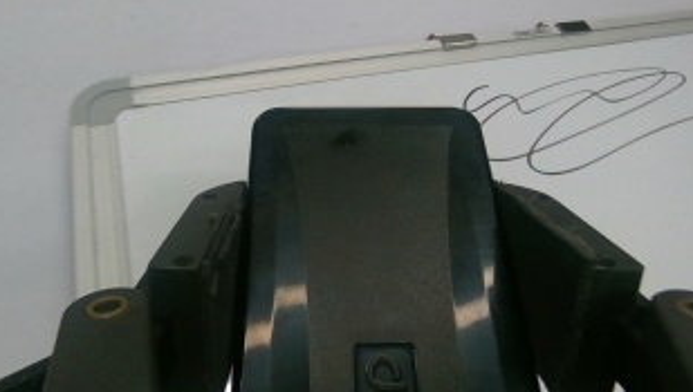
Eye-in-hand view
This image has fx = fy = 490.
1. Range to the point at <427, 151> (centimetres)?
9.7 centimetres
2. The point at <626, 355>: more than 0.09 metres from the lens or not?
No
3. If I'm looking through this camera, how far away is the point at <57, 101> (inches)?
8.3 inches
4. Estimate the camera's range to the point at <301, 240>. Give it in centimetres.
8.5 centimetres
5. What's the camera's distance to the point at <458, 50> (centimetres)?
24.7 centimetres
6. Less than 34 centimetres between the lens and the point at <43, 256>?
Yes
